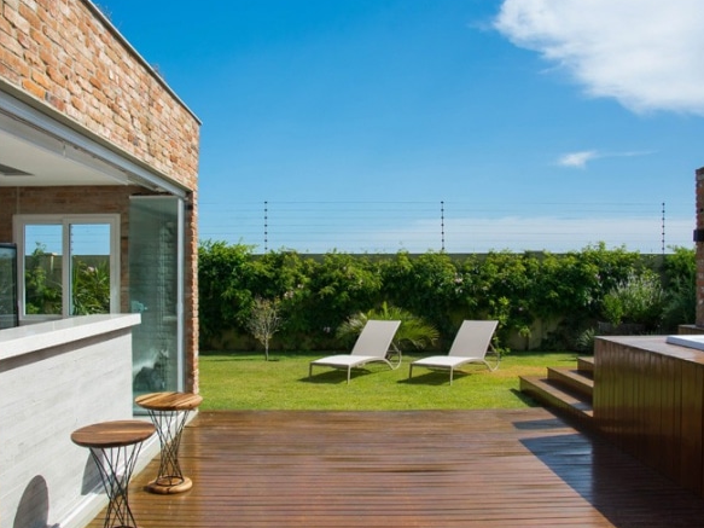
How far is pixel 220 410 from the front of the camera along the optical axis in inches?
302

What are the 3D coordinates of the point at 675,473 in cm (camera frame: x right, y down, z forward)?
(243, 157, 501)

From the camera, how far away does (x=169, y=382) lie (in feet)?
23.2

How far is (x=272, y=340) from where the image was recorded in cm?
1357

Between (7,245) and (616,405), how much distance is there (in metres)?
5.95

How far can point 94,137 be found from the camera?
14.6ft

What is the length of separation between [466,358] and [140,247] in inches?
218

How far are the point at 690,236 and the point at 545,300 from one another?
4.33m

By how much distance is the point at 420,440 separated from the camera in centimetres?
630

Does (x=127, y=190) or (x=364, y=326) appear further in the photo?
(x=364, y=326)

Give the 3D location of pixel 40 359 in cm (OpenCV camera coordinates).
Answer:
(-189, 58, 394)

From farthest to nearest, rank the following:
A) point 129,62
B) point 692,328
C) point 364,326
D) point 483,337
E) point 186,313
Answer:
1. point 364,326
2. point 483,337
3. point 692,328
4. point 186,313
5. point 129,62

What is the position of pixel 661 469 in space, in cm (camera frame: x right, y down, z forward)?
(243, 161, 524)

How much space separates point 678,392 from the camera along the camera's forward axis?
501 cm

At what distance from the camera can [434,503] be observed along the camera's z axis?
4.57m

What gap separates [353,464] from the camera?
5474mm

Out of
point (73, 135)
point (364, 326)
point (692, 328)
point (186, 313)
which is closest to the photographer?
point (73, 135)

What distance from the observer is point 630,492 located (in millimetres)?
4771

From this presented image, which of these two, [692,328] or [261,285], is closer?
[692,328]

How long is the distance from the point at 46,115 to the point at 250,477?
3.01 metres

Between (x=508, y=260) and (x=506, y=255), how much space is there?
5.6 inches

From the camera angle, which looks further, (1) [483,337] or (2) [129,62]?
(1) [483,337]

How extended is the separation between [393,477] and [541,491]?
1.10 metres
